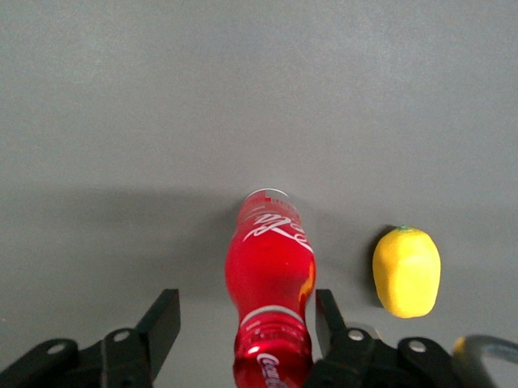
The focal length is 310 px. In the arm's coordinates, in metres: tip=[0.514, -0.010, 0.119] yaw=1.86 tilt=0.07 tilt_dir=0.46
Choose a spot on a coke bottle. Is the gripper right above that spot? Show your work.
Coke bottle: pixel (270, 276)
Where the gripper would land: (243, 301)
Offset right in the picture ≈ 0.014 m
Offset up in the picture ≈ 0.018 m
Picture right, in the arm's axes = (cos(yaw), sin(yaw)) = (cos(1.86), sin(1.86)) = (-0.285, 0.958)
Picture up, in the arm's axes = (-sin(yaw), cos(yaw)) = (-0.958, -0.285)
Move = offset right · picture right + offset up · picture up = 0.014 · (-0.285, 0.958) + 0.018 · (-0.958, -0.285) = (-0.021, 0.008) m
New position = tip + move = (0.514, -0.010) + (-0.021, 0.008) = (0.493, -0.002) m
Length of the move = √((-0.021)² + 0.008²) = 0.022 m
Lined up (within 0.02 m)? 0.022 ≥ 0.02, so no
